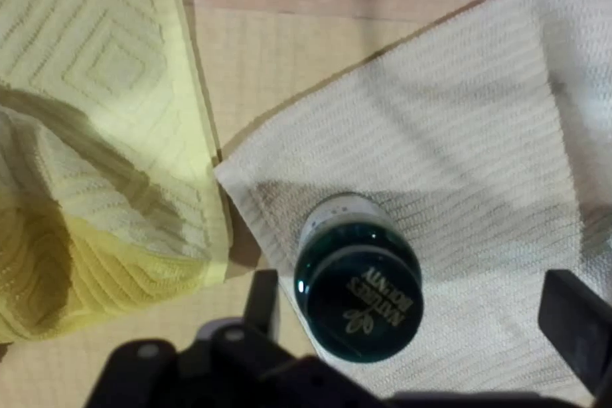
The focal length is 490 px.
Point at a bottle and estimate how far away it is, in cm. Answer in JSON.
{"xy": [358, 274], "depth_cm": 15.8}
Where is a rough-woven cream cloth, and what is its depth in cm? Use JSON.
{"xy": [538, 127], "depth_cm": 24.9}
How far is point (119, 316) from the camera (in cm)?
28.0
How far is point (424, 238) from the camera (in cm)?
26.0
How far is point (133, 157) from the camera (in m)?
0.250
